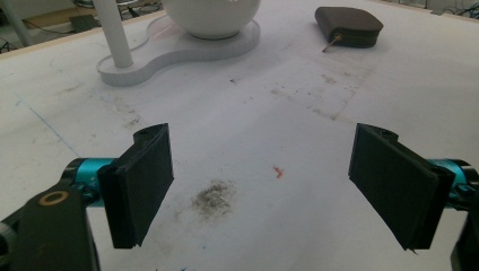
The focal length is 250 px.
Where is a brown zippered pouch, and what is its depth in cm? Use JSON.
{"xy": [349, 27], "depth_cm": 35.1}
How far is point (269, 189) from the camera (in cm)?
17.8
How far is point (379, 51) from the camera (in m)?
0.367
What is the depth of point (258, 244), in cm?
14.8
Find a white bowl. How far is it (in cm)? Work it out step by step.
Location: (214, 19)
Edges: (173, 19), (251, 19)
Apparent size = 251 − 173 = 78 px
Real size ≈ 10.2 cm
Distance from the camera = focal length × real size ÷ apparent size = 250 × 10.2 ÷ 78 = 32.7 cm
